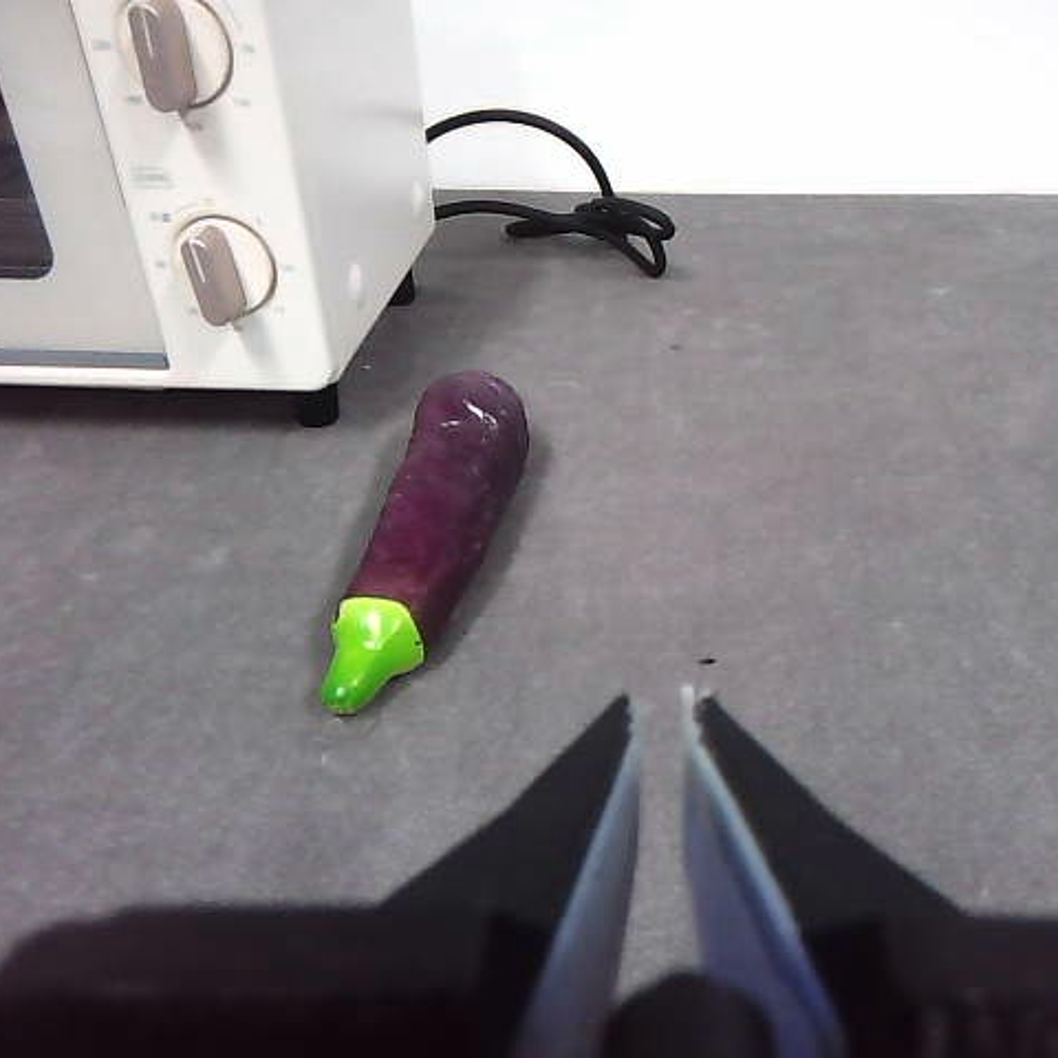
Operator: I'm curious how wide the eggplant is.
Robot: 3.5cm
